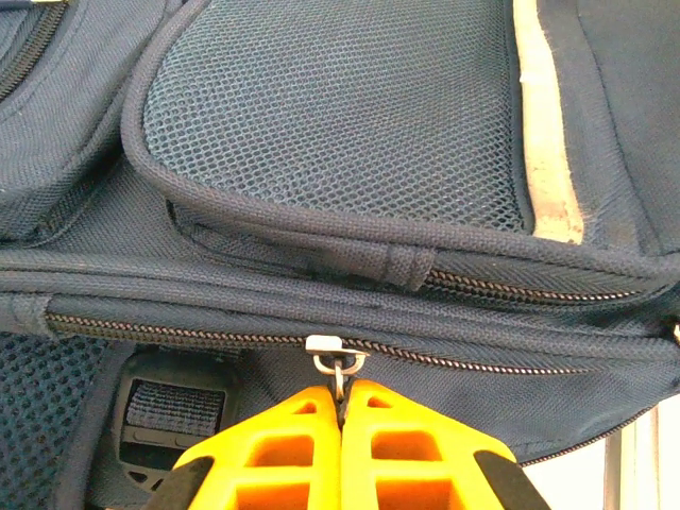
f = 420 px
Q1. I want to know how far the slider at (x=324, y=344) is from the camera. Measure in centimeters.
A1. I'd estimate 8.3cm.

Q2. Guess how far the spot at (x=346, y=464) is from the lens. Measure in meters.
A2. The depth is 0.060m.

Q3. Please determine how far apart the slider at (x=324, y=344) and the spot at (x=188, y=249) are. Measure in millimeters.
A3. Just about 37mm.

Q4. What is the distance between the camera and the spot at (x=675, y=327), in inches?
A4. Looks like 3.5in.

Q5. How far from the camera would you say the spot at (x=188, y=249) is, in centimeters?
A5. 9.1cm, roughly.

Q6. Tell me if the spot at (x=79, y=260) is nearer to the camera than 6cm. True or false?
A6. false

